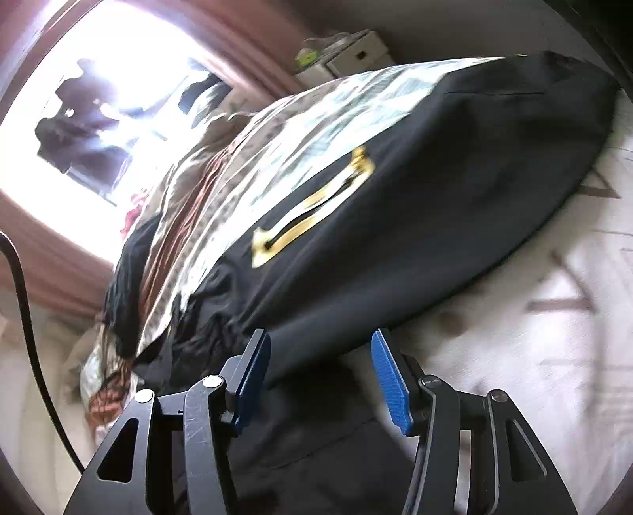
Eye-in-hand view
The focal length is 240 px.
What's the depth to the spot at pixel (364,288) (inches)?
Roughly 5.7in.
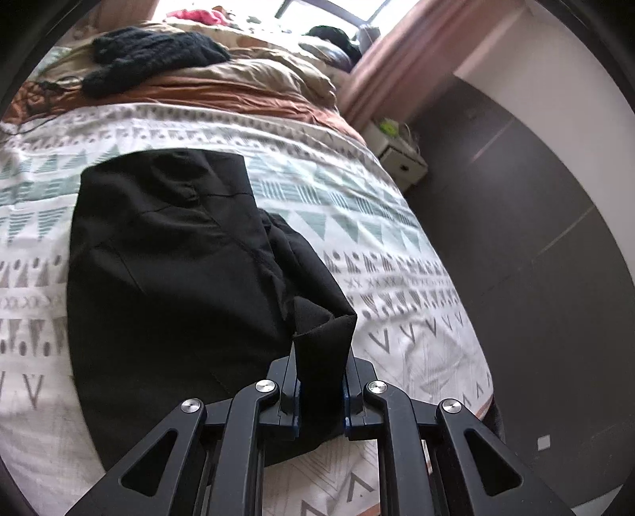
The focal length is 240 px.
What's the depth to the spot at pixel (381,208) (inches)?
Roughly 24.6in.
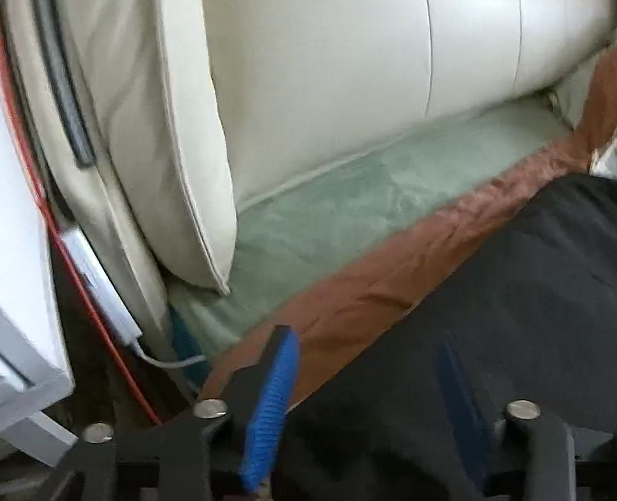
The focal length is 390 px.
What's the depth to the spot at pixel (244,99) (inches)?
Roughly 12.0in.
